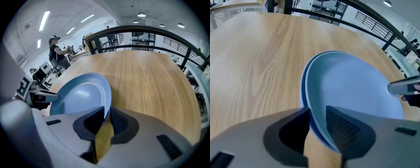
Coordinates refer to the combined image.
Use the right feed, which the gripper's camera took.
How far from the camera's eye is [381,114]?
0.16 meters

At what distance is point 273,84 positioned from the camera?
165mm

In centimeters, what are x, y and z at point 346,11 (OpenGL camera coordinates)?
(270.2, 583.8, -467.0)

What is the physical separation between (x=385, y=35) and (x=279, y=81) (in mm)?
6504

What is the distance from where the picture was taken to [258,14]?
1.048 ft

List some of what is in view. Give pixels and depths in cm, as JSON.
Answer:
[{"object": "plate", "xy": [359, 85], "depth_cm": 18.5}]

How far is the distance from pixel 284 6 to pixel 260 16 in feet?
0.84

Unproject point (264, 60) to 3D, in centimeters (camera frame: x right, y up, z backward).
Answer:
(-13.4, 5.9, -18.8)

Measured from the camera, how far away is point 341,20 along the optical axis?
0.58 m

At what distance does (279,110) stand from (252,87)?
0.08 meters

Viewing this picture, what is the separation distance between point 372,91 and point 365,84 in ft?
0.09

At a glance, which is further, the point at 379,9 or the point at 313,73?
the point at 379,9

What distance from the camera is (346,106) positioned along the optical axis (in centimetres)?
15.6

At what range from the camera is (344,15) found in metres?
4.96

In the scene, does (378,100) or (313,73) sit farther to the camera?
(378,100)

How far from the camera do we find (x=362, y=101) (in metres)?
0.17

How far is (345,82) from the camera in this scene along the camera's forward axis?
17.5 centimetres

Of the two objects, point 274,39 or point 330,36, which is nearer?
point 274,39
